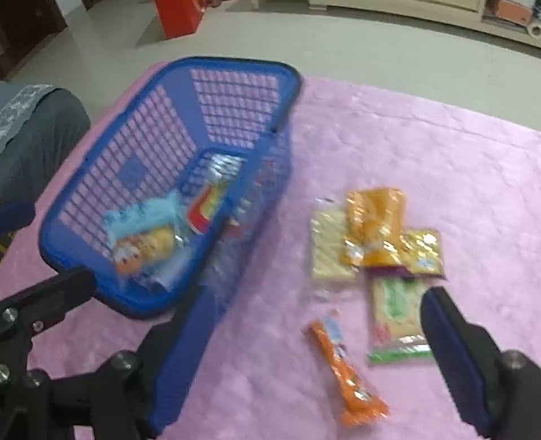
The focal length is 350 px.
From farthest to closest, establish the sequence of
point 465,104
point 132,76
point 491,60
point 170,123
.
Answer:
1. point 132,76
2. point 491,60
3. point 465,104
4. point 170,123

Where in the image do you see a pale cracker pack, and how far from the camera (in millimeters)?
[326,247], 337 millimeters

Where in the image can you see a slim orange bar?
(346, 377)

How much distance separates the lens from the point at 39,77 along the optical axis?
181.3cm

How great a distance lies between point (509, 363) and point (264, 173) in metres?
0.256

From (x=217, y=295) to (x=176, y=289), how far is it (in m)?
0.084

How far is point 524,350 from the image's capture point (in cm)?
25.1

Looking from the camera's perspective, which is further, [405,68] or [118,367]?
[405,68]

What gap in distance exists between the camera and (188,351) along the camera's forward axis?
95 mm

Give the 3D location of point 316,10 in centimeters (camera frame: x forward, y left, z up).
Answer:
(147.1, -20.2, 103.7)

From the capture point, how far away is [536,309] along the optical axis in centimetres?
26.7

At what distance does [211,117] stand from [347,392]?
344 millimetres

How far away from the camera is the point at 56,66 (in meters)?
1.824

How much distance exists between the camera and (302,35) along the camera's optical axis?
136.3cm

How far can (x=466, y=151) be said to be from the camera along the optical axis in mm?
381

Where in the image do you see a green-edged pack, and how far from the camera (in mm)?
(394,318), 289 mm

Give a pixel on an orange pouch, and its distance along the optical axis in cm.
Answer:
[372, 223], 33.3 cm

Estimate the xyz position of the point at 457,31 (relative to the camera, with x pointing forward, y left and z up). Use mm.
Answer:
(1232, -835, 866)

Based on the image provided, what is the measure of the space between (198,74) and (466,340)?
381 millimetres

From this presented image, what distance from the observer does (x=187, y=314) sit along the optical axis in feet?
0.331

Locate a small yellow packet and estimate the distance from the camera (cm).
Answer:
[421, 247], 31.1 cm

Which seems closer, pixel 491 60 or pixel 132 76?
pixel 491 60
